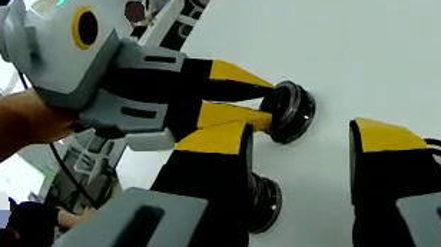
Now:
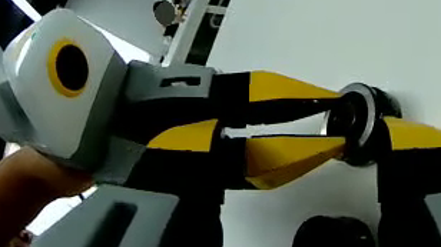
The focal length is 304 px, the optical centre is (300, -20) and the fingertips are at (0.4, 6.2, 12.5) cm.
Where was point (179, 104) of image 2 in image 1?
[159, 75]
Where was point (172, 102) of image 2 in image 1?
[153, 72]
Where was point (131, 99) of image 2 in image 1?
[120, 65]
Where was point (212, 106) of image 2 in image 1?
[182, 79]
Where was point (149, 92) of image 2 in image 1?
[135, 62]
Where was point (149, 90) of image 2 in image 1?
[135, 61]
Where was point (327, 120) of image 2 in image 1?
[261, 101]
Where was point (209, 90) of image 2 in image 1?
[181, 68]
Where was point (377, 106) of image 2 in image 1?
[299, 99]
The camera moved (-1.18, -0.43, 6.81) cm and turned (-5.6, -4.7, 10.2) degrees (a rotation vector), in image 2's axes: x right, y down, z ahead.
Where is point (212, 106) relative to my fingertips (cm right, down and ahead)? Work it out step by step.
Same point in image 1: (182, 79)
Lens distortion: significant, but it mostly cancels in the depth
Without the rotation = (182, 79) rotated by (5.6, 4.7, -10.2) degrees = (228, 61)
Disparity in y = 61 - 106 = -45 px
Pixels from centre = 61 - (-20) = 81 px
Depth = (focal length * move down - pixels from centre * move ahead) / disparity = (304 * (-0.43) - 81 * 6.81) / (-45) = (-130.72 - 551.61) / (-45) = -682.33 / (-45) = 15.2 cm
Right of the camera ≈ -4.9 cm
Down from the camera ≈ 6.9 cm
Offset = (right, down, depth) - fingertips = (-4.9, 6.9, 15.2) - (0.4, 6.2, 12.5) = (-5.3, 0.7, 2.7) cm
If I closed now, would that point be between the fingertips? no
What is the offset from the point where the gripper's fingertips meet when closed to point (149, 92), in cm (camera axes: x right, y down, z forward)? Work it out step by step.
Same point in image 1: (135, 62)
Lens distortion: significant, but it mostly cancels in the depth
Without the rotation = (135, 62) rotated by (5.6, 4.7, -10.2) degrees = (183, 52)
Disparity in y = 52 - 92 = -40 px
Pixels from centre = 52 - (-20) = 72 px
Depth = (focal length * move down - pixels from centre * move ahead) / disparity = (304 * (-0.43) - 72 * 6.81) / (-40) = (-130.72 - 490.32) / (-40) = -621.04 / (-40) = 15.5 cm
Right of the camera ≈ -8.9 cm
Down from the camera ≈ 6.6 cm
Offset = (right, down, depth) - fingertips = (-8.9, 6.6, 15.5) - (0.4, 6.2, 12.5) = (-9.3, 0.4, 3.0) cm
If I closed now, would that point be between the fingertips? no
